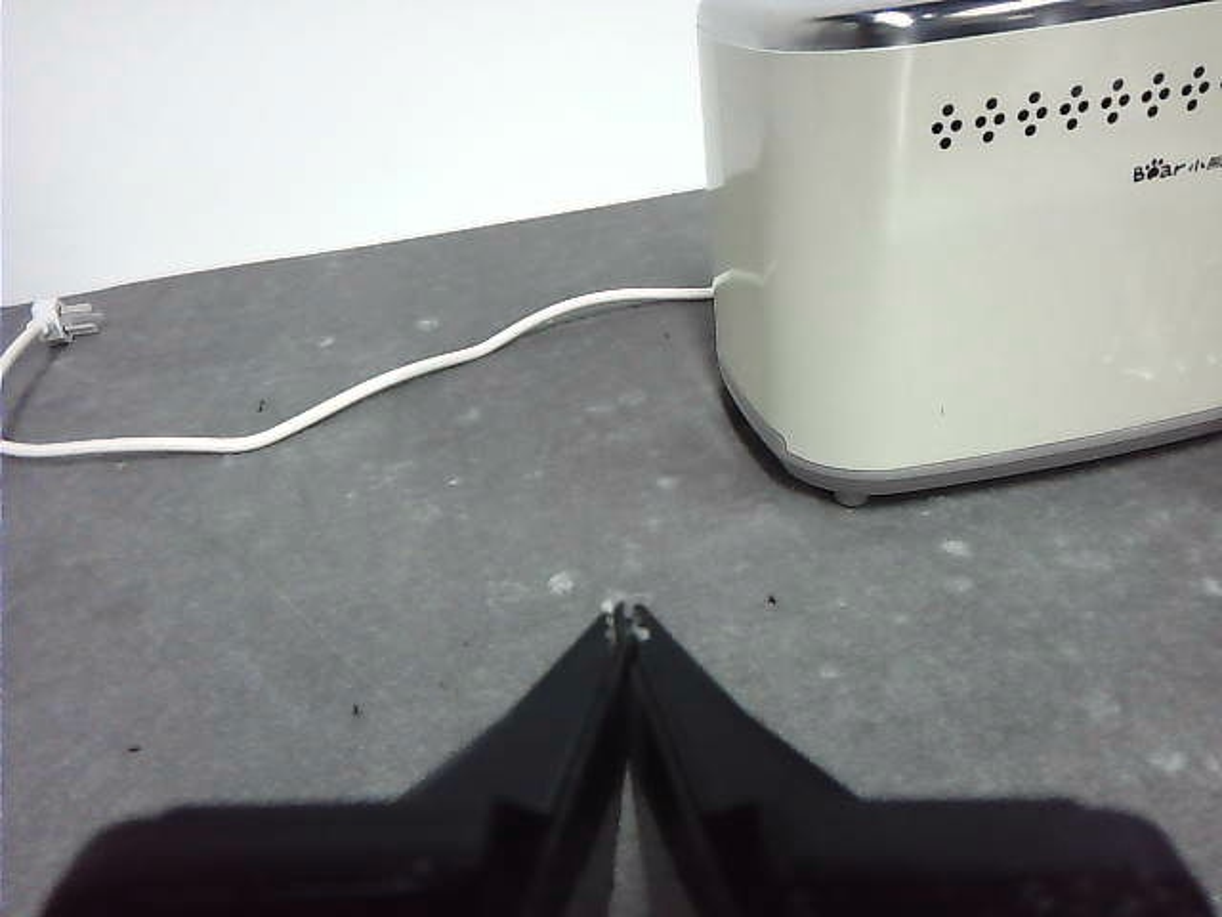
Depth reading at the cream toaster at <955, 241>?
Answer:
275mm
